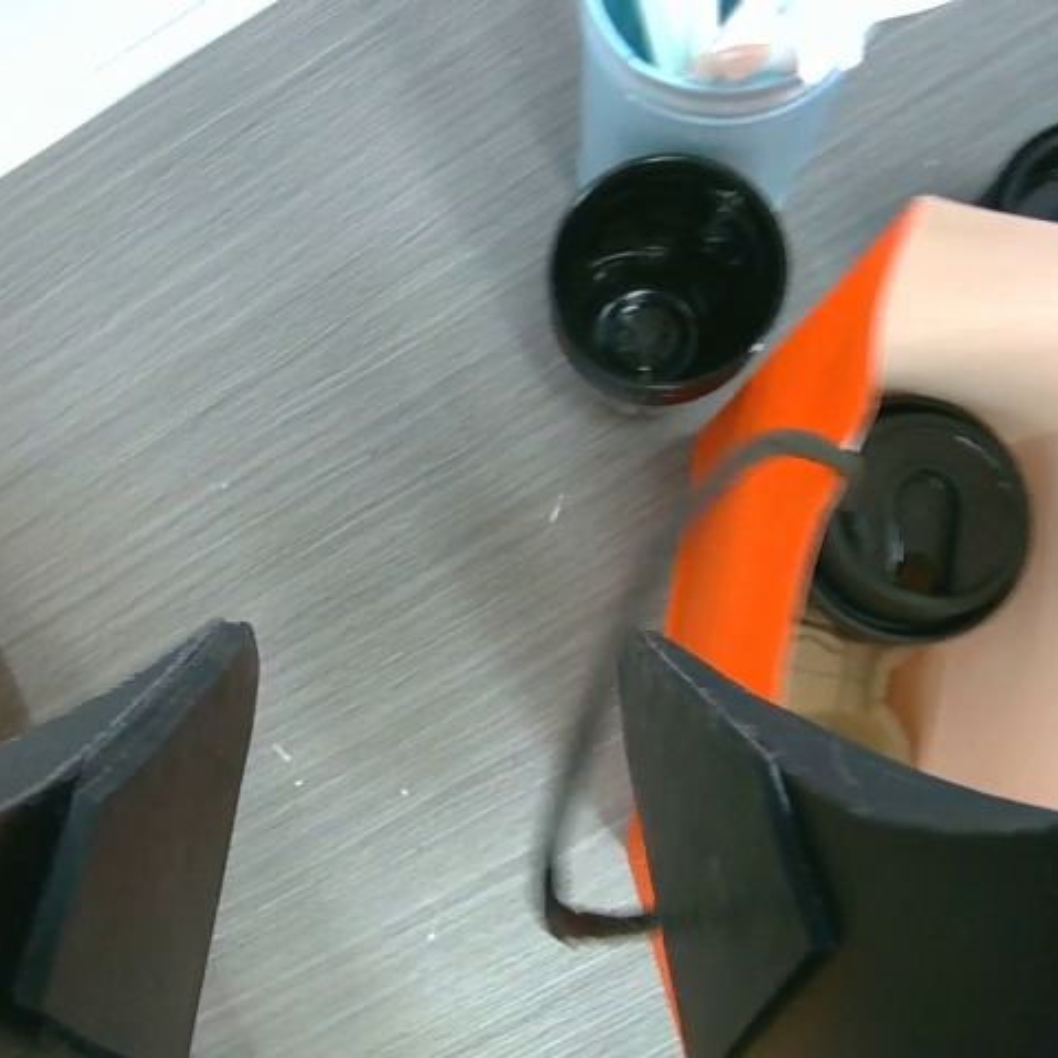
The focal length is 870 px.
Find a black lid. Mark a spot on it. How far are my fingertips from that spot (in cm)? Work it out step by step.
Where the fingertips would meet: pixel (434, 640), depth ≈ 14.9 cm
Black lid: pixel (924, 549), depth ≈ 29.4 cm
Forward = object depth - fingertip depth = 29.4 - 14.9 = 14.5 cm
Right of the fingertips ≈ 16.4 cm
Down from the fingertips ≈ -1.3 cm
Straight-line distance = √(forward² + right² + down²) = √(14.5² + 16.4² + (-1.3)²) = 21.9 cm
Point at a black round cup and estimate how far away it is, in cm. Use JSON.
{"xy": [668, 265], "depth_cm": 38.1}
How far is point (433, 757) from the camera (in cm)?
44.1
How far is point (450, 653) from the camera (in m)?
0.44
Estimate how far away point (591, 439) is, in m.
0.44
